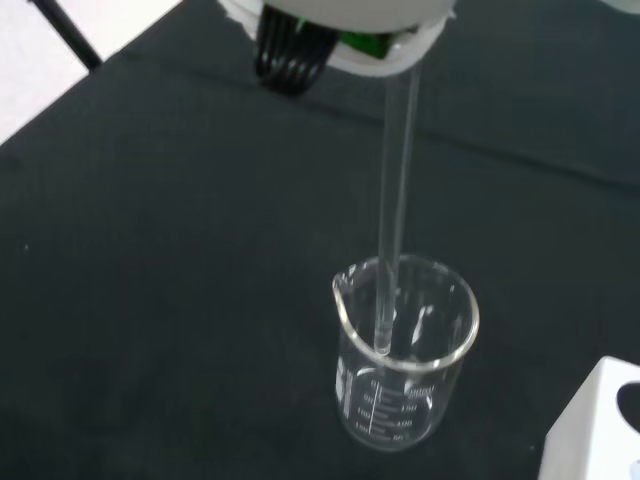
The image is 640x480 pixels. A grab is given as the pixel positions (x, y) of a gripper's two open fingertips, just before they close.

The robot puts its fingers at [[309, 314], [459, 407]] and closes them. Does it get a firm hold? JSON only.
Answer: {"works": true}

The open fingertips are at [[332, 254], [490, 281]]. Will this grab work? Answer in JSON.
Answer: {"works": false, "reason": "slips"}

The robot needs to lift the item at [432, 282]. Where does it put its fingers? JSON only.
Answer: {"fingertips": [[311, 316], [484, 355]]}

